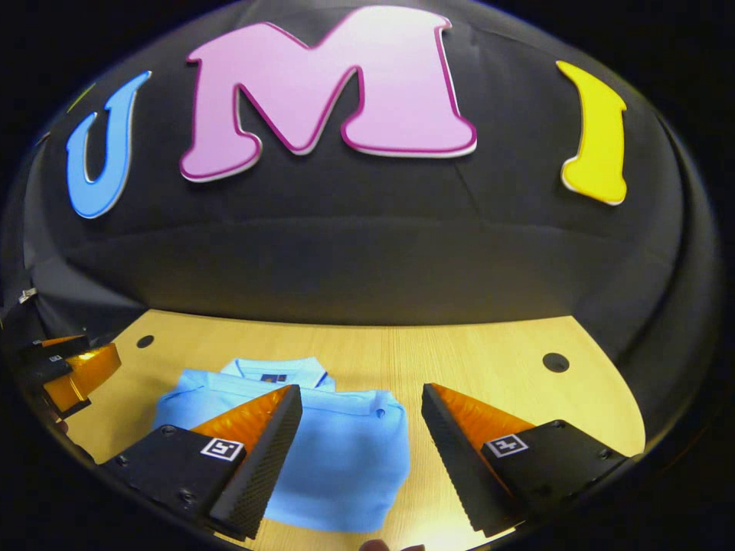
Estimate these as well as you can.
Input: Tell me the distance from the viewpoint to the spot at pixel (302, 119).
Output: 21.4 centimeters
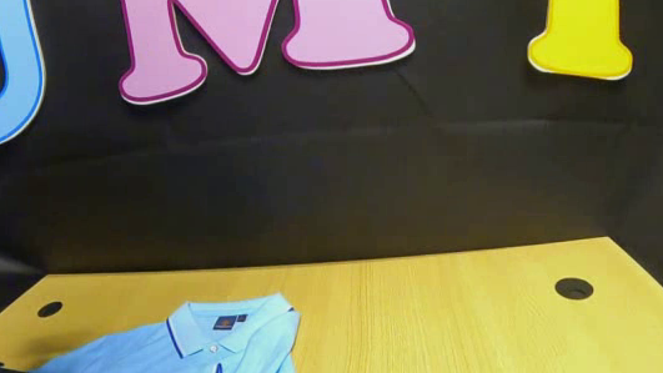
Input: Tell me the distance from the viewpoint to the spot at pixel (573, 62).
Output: 43.1 centimeters
